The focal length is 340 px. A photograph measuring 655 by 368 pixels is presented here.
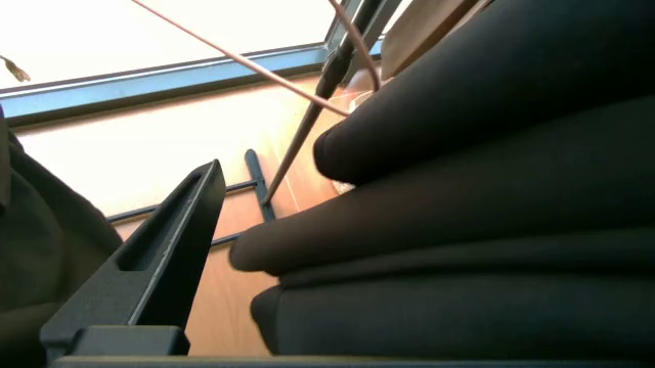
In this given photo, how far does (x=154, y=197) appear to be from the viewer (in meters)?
1.07
